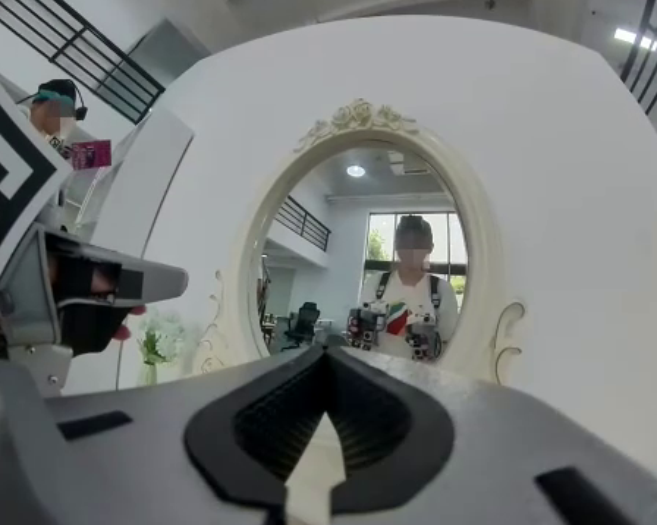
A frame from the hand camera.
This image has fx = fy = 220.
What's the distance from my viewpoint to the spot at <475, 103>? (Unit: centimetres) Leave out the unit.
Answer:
36.9
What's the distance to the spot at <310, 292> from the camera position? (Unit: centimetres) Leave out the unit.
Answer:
46.7
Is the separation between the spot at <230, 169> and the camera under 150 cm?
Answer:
Yes.
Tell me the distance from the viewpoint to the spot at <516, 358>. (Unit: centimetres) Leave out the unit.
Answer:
24.9
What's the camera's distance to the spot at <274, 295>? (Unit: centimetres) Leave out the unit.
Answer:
49.5
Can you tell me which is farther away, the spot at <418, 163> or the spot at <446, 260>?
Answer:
spot at <418, 163>
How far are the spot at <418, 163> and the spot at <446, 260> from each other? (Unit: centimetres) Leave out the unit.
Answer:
20.8
